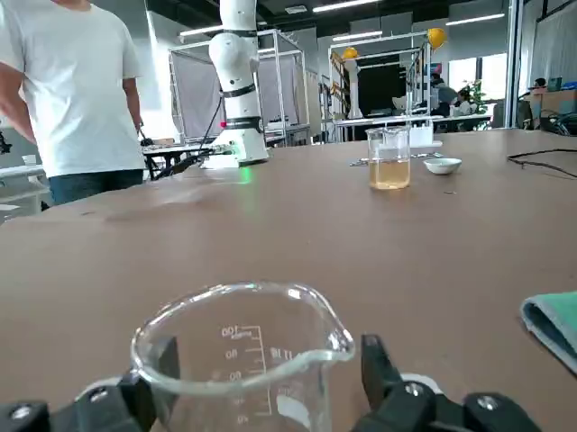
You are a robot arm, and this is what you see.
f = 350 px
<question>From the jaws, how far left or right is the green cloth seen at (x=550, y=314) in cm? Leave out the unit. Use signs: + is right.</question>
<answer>14.9</answer>
